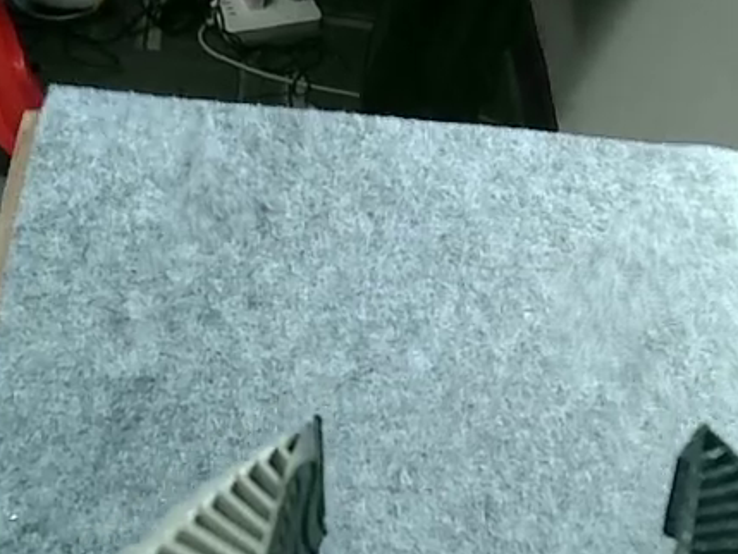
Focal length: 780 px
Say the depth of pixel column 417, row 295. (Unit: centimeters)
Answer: 26.5 centimeters
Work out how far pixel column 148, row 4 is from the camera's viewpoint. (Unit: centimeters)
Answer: 129.0 centimeters
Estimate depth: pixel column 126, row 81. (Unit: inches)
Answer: 48.6 inches
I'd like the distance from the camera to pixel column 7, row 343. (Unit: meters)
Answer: 0.232 meters
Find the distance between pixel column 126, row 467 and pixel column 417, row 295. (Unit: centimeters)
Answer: 10.6 centimeters
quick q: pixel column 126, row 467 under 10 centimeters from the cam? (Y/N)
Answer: N
